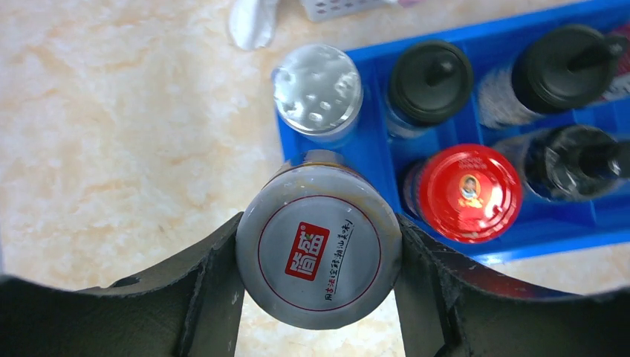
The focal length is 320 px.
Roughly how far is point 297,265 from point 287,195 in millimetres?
25

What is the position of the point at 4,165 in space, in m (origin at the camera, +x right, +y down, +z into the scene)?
(-0.392, -0.016, 0.394)

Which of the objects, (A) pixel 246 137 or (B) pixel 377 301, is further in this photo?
(A) pixel 246 137

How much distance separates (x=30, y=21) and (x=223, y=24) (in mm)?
243

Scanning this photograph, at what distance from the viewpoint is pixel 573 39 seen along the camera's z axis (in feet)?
0.753

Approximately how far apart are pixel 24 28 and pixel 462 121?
1.720 feet

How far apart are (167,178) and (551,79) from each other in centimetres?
38.4

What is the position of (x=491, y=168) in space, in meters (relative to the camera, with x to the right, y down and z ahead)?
(0.111, -0.007, 0.207)

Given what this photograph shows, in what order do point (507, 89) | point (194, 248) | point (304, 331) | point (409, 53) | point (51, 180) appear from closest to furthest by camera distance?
point (194, 248)
point (409, 53)
point (507, 89)
point (304, 331)
point (51, 180)

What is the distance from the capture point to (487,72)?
0.311 m

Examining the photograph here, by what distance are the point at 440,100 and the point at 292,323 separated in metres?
0.192

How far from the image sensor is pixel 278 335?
1.203 feet

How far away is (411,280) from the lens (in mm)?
108

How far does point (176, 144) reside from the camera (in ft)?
1.231

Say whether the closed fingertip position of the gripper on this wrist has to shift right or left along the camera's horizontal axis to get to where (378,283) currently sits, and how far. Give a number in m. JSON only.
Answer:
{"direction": "right", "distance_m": 0.020}

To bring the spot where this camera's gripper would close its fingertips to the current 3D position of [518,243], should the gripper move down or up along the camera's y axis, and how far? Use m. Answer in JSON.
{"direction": "down", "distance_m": 0.036}

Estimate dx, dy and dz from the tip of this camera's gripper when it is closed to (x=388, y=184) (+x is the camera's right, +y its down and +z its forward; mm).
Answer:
(70, -14, 182)

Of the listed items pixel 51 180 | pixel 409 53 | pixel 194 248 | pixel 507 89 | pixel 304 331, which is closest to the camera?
pixel 194 248

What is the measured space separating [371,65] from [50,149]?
395mm

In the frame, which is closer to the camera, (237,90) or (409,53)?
(409,53)

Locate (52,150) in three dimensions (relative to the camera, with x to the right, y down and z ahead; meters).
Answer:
(-0.328, -0.034, 0.388)

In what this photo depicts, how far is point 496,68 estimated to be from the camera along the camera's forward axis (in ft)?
0.944

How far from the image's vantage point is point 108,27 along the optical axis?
38.1cm

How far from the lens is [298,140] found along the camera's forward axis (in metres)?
0.285

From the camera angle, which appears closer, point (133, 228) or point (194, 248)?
point (194, 248)

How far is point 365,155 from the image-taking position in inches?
13.92

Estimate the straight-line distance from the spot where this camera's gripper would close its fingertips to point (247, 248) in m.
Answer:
0.045
